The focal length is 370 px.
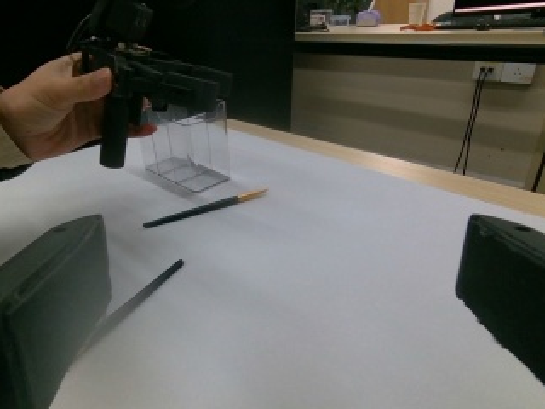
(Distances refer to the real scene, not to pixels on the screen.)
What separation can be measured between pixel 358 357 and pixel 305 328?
0.039m

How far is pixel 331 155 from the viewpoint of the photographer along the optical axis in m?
0.574

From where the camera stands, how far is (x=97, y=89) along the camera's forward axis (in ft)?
0.903

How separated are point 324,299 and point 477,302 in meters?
0.203

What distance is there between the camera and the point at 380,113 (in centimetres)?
160.2

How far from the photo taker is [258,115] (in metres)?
1.334

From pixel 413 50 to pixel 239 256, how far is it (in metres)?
1.049

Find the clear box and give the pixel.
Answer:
(184, 145)

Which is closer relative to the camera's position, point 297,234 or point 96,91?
point 96,91

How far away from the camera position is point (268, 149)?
0.565 m

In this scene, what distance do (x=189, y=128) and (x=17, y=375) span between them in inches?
14.82

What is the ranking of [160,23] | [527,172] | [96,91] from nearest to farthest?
[96,91] < [160,23] < [527,172]

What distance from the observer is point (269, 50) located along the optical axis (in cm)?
128.7

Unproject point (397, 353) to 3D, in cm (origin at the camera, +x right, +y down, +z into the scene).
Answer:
(7.8, 9.3, 23.7)

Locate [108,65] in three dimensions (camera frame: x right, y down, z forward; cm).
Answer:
(-12.8, -10.8, 27.9)

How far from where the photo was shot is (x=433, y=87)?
1436 millimetres

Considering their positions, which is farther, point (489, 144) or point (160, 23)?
point (489, 144)

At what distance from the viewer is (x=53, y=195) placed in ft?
1.493
